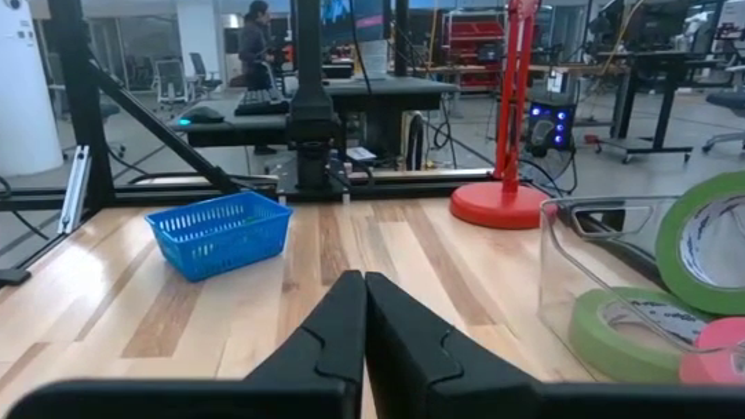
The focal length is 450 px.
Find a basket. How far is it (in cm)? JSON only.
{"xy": [221, 233], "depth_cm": 49.6}
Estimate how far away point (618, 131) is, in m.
3.935
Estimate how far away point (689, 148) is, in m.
3.848
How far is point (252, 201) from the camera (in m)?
0.630
